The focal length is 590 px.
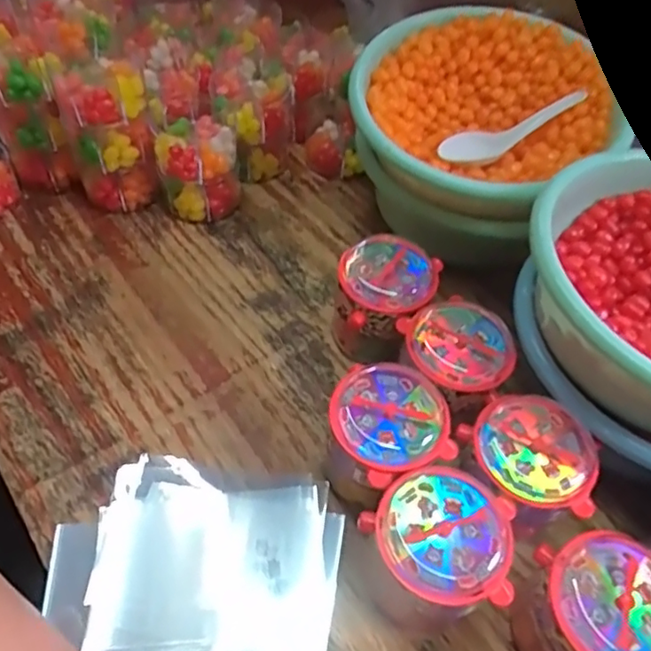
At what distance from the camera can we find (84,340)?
415mm

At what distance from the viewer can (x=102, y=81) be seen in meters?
0.413

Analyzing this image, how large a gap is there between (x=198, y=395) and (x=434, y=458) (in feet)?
0.553

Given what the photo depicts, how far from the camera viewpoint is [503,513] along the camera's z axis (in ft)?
0.954

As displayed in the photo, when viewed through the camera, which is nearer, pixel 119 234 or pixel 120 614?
pixel 120 614

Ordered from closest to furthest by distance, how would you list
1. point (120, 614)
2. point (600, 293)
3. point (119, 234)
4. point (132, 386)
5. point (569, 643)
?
point (569, 643)
point (120, 614)
point (600, 293)
point (132, 386)
point (119, 234)

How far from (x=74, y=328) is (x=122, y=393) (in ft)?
0.225

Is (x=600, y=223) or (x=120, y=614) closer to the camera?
(x=120, y=614)

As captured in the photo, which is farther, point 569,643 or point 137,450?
point 137,450

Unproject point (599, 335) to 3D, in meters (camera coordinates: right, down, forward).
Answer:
(0.134, 0.005, 0.288)

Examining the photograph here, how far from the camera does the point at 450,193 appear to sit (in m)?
0.384

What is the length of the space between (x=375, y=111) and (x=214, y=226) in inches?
6.46

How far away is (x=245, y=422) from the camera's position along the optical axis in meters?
0.383

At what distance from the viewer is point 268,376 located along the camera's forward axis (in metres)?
0.404

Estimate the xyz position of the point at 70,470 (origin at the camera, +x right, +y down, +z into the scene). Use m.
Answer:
(-0.155, 0.088, 0.357)

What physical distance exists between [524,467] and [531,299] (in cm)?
10.8

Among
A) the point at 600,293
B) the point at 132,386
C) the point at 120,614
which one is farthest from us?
the point at 132,386

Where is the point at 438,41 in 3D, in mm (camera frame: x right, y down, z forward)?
(83, -208, 430)

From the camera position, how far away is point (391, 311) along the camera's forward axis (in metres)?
0.363

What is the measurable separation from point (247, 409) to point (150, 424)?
0.205ft

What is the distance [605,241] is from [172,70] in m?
0.365

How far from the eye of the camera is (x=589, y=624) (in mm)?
262

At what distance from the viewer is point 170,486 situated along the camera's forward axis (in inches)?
13.93
